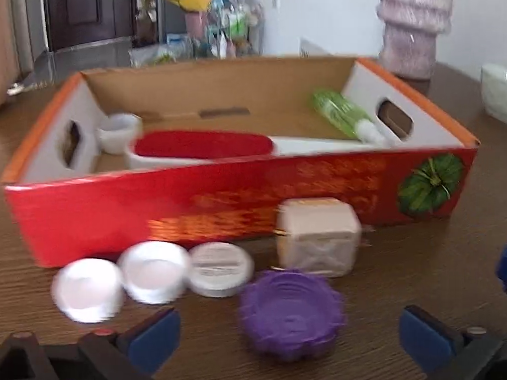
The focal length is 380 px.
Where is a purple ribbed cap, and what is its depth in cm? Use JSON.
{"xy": [292, 316], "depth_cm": 18.9}
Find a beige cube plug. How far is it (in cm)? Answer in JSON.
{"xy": [319, 242], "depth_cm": 21.9}
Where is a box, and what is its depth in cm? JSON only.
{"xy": [203, 209], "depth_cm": 22.7}
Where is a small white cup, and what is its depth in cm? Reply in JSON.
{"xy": [120, 131], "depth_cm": 32.4}
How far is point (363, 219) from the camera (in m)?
0.28
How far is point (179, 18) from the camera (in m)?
2.58
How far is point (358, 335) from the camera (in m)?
0.21
